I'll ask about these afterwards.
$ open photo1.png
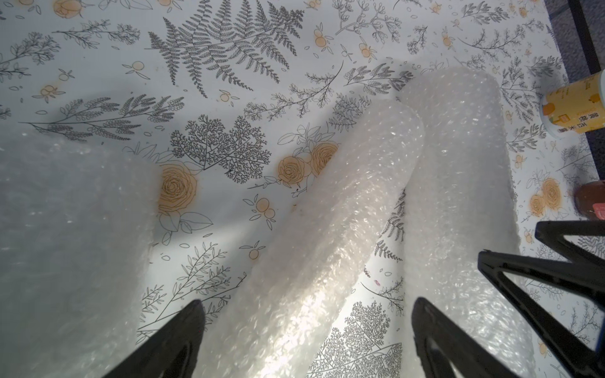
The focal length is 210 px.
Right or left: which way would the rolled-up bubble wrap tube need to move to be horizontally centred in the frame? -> left
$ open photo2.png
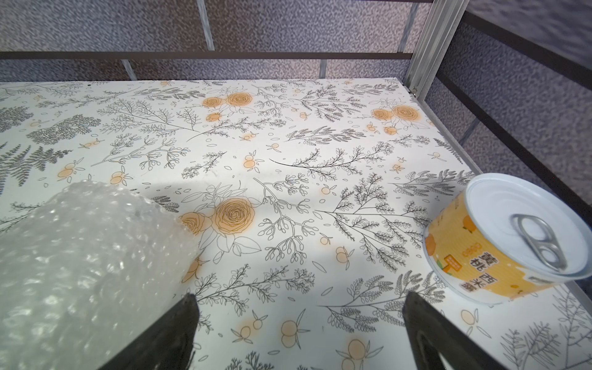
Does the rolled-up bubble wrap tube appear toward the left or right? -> left
